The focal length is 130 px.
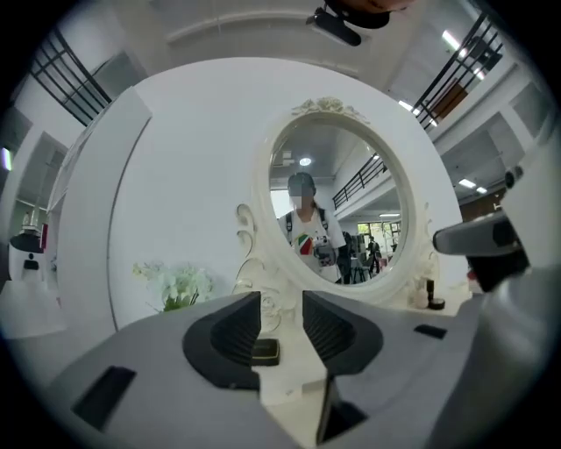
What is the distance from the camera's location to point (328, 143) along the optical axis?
0.40 metres

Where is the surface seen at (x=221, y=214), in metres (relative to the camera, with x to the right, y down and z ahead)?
(-0.160, -0.031, 0.329)

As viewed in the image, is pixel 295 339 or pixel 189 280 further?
pixel 295 339

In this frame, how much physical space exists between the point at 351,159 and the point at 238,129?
402mm

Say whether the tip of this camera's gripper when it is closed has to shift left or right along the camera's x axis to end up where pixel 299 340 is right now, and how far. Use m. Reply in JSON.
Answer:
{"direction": "right", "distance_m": 0.032}

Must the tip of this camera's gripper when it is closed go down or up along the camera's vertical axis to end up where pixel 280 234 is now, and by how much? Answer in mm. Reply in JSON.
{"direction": "up", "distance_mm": 34}

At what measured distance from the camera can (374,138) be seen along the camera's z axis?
0.39 m

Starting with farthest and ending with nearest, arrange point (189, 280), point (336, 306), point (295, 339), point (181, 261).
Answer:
point (181, 261), point (295, 339), point (189, 280), point (336, 306)

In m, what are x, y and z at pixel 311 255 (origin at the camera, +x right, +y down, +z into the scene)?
(0.069, 0.070, 0.305)

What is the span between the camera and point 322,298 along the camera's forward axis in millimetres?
84

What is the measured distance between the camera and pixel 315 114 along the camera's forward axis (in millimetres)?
381

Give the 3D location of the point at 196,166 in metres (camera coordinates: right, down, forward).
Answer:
(-0.279, -0.196, 0.366)

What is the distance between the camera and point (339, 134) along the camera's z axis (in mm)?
412

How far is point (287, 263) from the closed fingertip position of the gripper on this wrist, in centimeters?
17.1

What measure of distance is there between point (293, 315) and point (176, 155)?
2.102 feet

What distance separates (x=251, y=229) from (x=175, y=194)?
29.3 cm

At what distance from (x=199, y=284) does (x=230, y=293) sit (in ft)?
0.34

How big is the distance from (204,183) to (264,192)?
19.7 cm

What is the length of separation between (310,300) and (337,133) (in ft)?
1.78

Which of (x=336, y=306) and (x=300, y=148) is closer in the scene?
(x=336, y=306)

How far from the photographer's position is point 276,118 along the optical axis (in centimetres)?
37.1

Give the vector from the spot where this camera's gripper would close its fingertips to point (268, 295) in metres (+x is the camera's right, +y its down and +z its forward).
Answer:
(-0.037, 0.093, 0.147)

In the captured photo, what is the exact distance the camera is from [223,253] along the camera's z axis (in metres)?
0.31

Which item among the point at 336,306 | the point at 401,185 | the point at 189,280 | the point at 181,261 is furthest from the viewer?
the point at 401,185

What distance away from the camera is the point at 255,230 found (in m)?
0.30

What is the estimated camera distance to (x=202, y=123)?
1.358 feet

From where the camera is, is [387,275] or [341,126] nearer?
[387,275]
